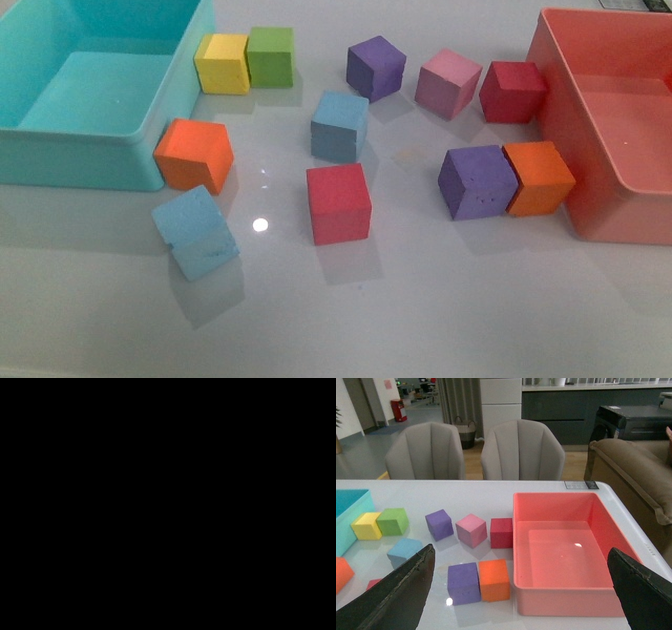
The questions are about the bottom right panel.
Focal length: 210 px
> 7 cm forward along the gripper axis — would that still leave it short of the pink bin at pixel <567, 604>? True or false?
True
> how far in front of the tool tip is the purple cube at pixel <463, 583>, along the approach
20.8 cm
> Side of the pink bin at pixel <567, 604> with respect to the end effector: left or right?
Right
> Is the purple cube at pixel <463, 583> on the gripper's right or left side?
Left
